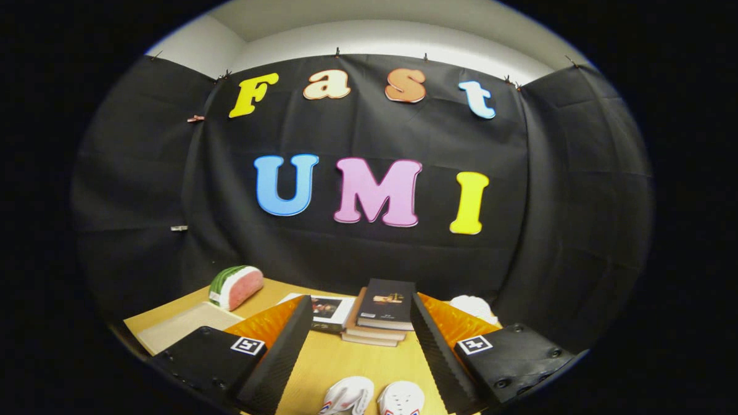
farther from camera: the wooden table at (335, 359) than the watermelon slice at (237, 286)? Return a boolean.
False

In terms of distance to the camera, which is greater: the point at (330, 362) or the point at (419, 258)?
point at (419, 258)

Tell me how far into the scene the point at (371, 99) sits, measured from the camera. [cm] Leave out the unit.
79.1

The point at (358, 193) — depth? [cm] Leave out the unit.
82.8

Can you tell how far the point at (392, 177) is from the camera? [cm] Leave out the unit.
81.4

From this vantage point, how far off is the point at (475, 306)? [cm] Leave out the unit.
46.6

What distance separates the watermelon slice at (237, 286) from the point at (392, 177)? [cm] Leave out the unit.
74.8

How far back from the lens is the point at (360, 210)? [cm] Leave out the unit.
83.3

